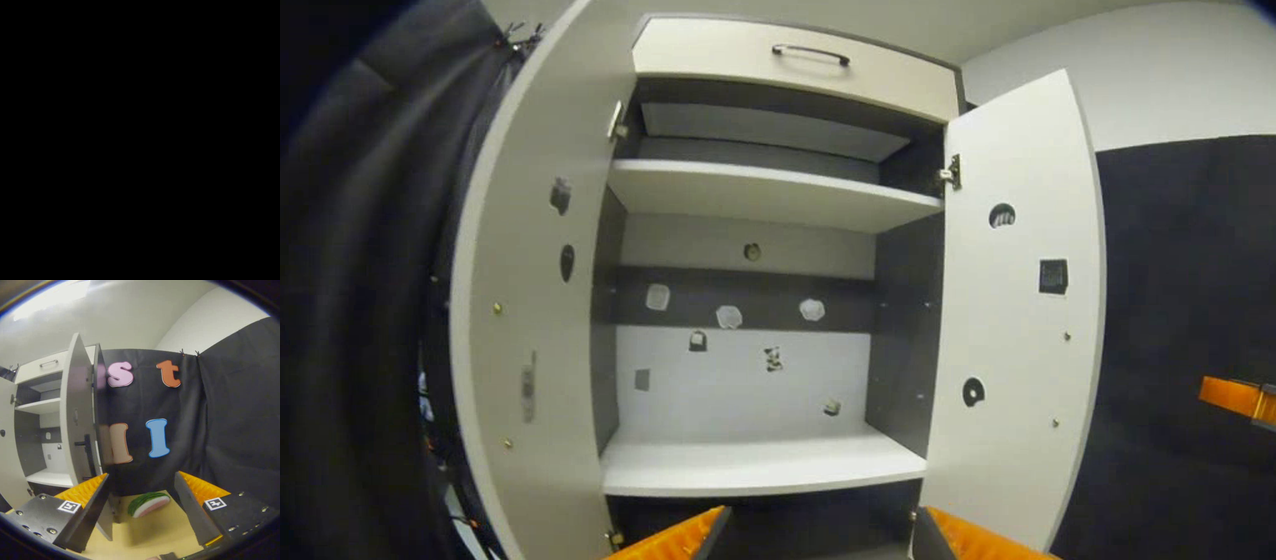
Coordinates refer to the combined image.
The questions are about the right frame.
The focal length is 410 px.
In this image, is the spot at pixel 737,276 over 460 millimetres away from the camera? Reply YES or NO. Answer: YES.
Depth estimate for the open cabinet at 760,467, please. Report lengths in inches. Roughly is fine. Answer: 20 inches, roughly.
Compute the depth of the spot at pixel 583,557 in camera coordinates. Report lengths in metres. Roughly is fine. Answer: 0.26 metres, roughly.
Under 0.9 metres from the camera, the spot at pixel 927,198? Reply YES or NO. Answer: YES.
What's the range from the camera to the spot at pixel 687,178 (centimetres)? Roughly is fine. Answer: It's about 52 centimetres away.
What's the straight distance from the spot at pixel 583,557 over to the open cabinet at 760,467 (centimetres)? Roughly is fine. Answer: The distance is about 30 centimetres.
